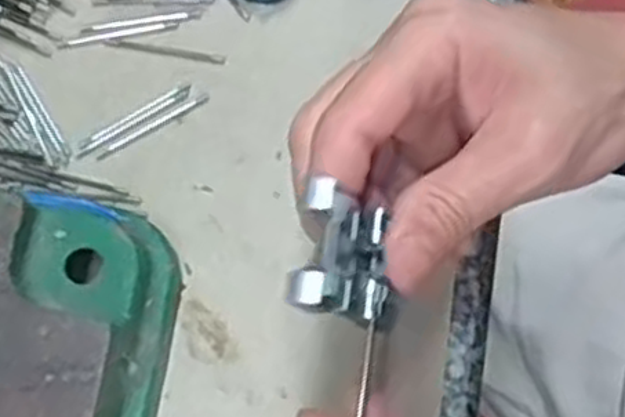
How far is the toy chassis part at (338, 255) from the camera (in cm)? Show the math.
Edges: (331, 179), (331, 315)
Physical size ~ 3.5 cm
Size in the image = 315 - 179 = 136 px
Focal length ~ 940 px
Depth = focal length * physical size / size in the image = 940 * 3.5 / 136 = 24.2 cm
